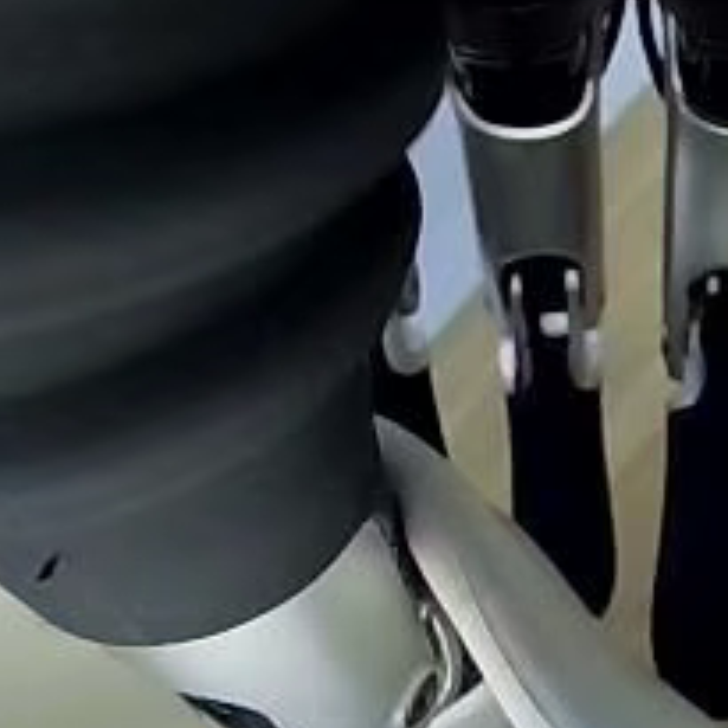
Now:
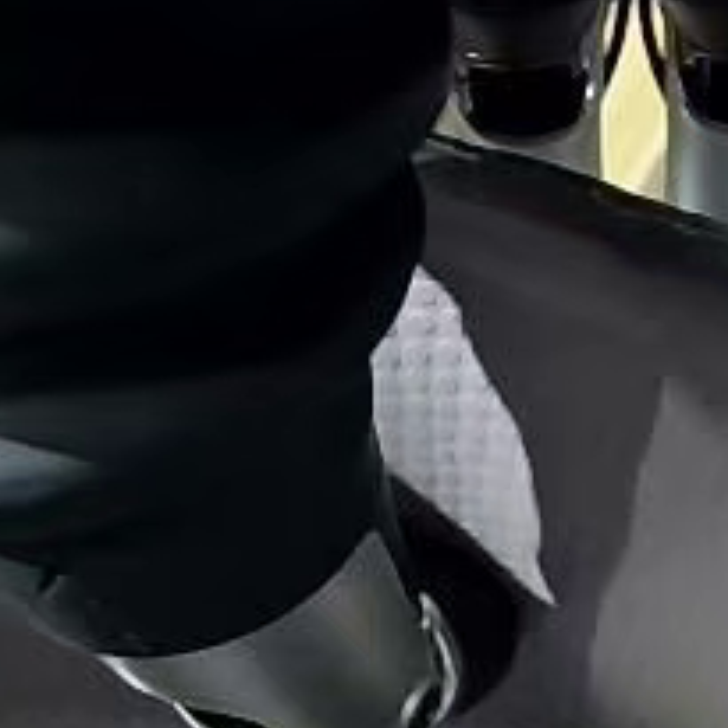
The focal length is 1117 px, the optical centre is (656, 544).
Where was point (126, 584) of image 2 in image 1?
on the gripper
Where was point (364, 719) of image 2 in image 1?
on the gripper
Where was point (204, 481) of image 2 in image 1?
on the gripper
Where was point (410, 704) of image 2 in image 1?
on the gripper
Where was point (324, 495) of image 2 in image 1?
on the gripper
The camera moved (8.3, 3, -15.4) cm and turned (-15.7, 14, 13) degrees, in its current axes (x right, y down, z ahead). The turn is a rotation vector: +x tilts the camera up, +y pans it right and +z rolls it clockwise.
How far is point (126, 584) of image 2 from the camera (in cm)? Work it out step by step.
Match in image 1: it moves with the camera, so can't triangulate
Depth by eye ~ 7.4 cm
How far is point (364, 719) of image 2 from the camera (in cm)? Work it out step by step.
Match in image 1: it moves with the camera, so can't triangulate
Depth by eye ~ 10.0 cm
